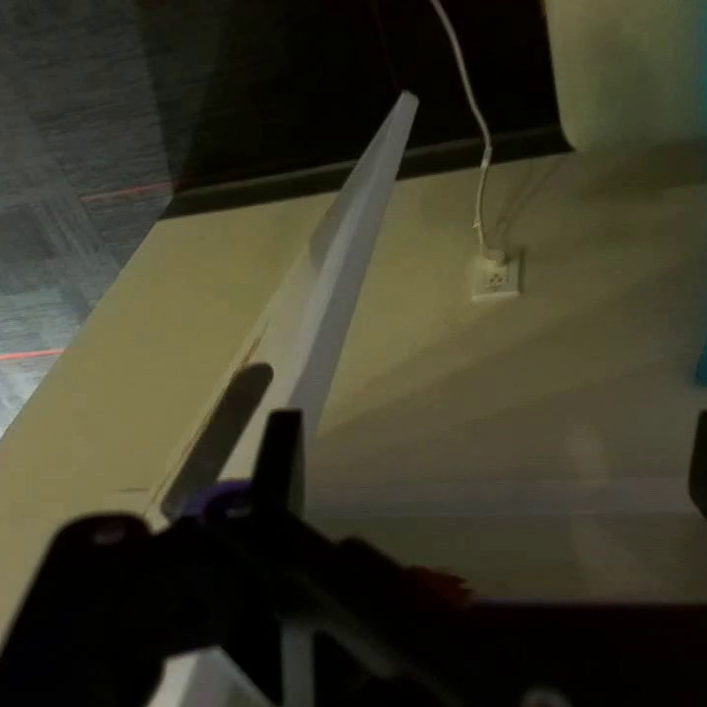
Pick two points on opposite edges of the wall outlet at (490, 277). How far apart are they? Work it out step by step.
Real size ~ 7.5 cm
Opposite edges: (470, 277), (519, 277)
Size in pixels = 519 - 470 = 49 px
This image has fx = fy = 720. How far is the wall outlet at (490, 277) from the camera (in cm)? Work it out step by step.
Depth = focal length * real size / size in pixels = 720 * 7.5 / 49 = 110.2 cm
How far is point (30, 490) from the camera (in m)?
1.011
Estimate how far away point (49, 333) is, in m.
2.213
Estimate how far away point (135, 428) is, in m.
1.056
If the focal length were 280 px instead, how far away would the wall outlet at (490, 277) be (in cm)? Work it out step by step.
Depth = focal length * real size / size in pixels = 280 * 7.5 / 49 = 42.9 cm
